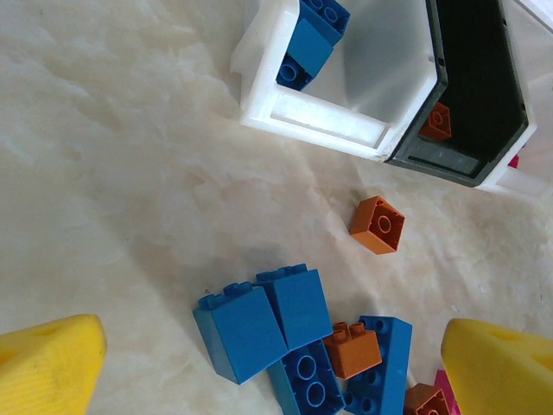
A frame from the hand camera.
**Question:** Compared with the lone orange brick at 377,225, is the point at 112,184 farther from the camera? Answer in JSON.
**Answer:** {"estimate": false}

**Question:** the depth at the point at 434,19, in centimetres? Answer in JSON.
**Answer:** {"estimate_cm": 24.4}

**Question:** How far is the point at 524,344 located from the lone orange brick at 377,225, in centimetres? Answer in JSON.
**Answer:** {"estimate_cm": 17.8}

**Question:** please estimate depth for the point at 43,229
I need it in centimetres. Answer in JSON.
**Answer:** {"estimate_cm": 16.5}

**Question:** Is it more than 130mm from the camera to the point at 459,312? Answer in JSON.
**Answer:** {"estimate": true}

